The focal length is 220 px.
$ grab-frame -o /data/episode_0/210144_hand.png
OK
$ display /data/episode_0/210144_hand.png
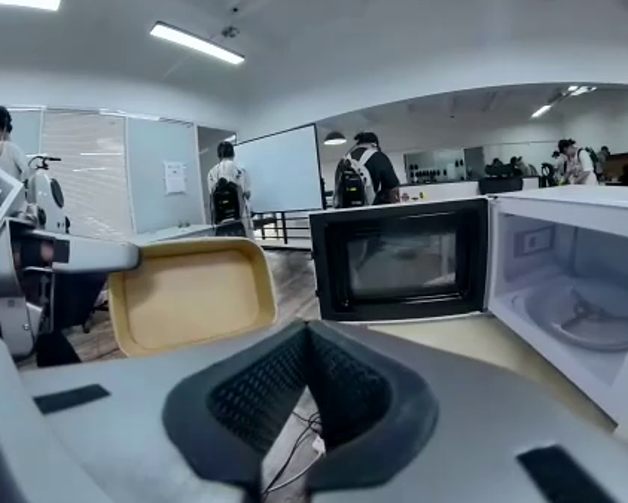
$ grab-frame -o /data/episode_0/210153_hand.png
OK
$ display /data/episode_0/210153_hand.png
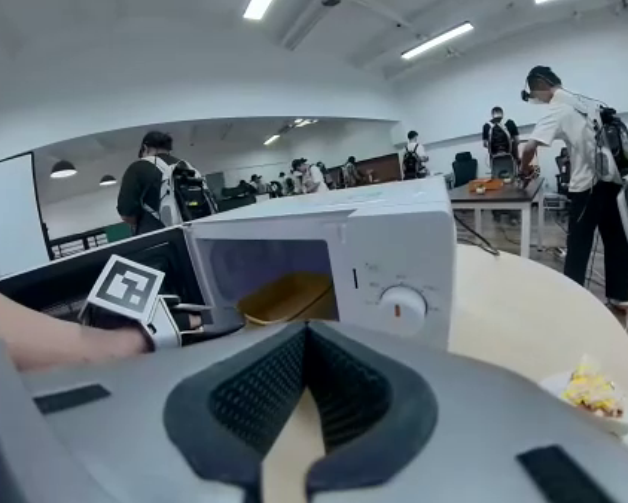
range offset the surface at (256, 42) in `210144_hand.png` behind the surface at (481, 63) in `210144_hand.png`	72 centimeters
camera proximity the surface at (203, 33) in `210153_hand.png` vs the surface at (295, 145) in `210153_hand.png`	the surface at (203, 33) in `210153_hand.png`
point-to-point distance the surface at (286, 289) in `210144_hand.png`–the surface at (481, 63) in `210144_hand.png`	357 centimeters
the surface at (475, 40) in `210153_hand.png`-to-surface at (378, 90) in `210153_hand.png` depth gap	150 centimeters
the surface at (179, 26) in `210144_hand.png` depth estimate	171 centimeters
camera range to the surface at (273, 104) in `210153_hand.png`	282 centimeters
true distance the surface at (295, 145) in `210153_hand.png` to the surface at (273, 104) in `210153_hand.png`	187 centimeters
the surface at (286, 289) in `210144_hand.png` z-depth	251 centimeters
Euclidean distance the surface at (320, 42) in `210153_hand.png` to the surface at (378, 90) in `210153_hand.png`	170 centimeters
